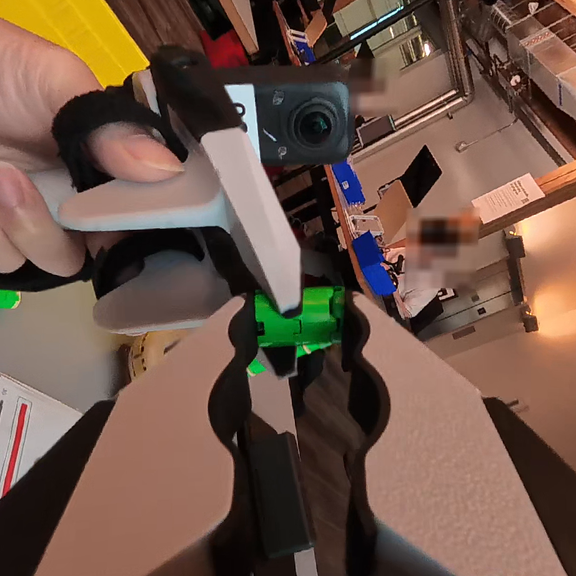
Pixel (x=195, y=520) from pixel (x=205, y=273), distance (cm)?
~12.3 centimetres.
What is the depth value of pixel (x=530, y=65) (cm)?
~504.2 centimetres.
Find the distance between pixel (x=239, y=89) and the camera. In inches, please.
~9.7 inches.
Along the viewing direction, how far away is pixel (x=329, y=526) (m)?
~2.592 metres.
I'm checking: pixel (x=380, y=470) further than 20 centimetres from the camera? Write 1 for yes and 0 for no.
0
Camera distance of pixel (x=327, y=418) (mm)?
~3381 millimetres.
